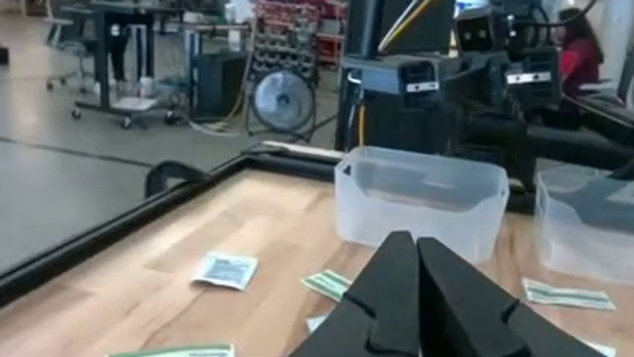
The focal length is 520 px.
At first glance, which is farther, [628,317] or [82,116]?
[82,116]

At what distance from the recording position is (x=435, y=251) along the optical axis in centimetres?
9.6

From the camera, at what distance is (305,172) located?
0.643 m

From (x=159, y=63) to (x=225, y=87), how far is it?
0.714 metres

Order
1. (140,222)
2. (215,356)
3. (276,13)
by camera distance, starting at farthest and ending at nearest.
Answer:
(276,13) > (140,222) > (215,356)

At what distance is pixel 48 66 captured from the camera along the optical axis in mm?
4860

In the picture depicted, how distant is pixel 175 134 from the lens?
3363 mm

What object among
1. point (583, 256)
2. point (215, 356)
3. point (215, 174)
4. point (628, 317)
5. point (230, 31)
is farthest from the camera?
point (230, 31)

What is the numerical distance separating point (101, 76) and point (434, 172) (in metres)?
3.430

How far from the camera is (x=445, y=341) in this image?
78 millimetres

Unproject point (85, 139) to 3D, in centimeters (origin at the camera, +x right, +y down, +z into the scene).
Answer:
(-134.9, -23.4, 321.1)

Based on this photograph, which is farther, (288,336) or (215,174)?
(215,174)

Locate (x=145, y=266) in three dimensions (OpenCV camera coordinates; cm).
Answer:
(-13.8, 7.1, 44.3)

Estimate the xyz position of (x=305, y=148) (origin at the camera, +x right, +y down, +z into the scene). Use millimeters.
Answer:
(-13, -41, 719)

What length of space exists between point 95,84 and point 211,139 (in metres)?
1.306

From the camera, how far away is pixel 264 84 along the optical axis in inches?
129.61

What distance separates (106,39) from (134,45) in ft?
0.592

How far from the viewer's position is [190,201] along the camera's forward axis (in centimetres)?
56.3

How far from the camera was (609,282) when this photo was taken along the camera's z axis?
1.383 feet

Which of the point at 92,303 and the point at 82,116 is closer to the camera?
the point at 92,303

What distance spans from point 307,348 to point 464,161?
50.9cm

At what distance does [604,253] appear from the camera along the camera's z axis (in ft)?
1.412

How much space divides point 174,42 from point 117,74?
0.522 m
